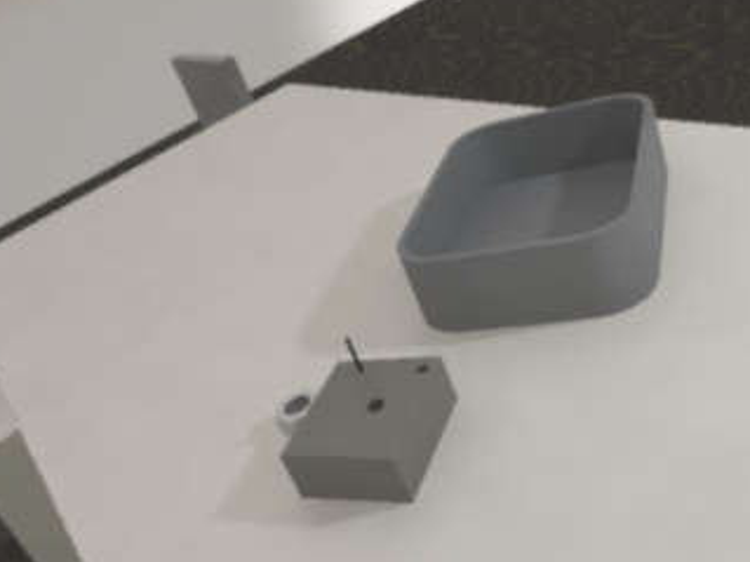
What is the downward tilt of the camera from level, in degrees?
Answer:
27
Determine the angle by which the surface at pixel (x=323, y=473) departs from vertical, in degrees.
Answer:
0
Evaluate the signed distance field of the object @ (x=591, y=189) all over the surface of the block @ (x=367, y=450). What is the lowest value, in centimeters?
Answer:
8.8
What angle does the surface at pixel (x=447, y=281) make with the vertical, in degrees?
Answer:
0
